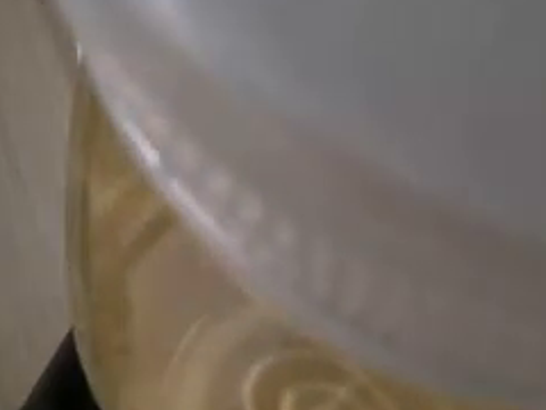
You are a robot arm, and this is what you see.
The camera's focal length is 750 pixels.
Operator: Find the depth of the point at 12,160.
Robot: I'd estimate 0.443 m.
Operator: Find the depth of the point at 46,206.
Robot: I'd estimate 0.435 m.
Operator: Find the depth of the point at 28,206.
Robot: I'd estimate 0.431 m.
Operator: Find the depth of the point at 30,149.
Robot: I'd estimate 0.451 m.
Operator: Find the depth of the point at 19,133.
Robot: I'd estimate 0.455 m.
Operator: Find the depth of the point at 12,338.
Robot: I'd estimate 0.388 m.
